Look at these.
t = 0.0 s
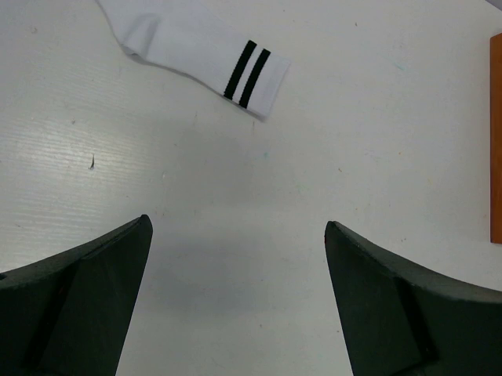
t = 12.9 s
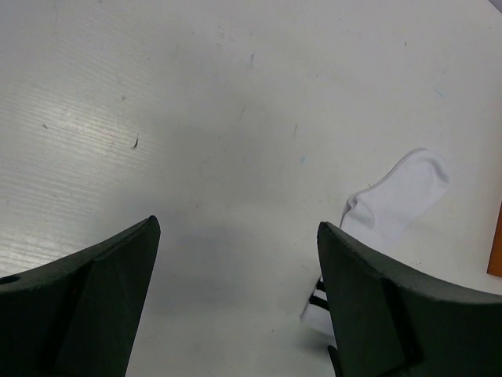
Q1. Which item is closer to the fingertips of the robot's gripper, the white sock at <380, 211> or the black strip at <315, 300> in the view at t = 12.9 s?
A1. The black strip.

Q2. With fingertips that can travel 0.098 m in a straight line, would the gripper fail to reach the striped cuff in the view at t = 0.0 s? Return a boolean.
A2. True

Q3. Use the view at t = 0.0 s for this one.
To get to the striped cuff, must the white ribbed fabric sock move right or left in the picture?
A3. Right.

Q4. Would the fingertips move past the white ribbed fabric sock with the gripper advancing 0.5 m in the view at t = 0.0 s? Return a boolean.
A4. True

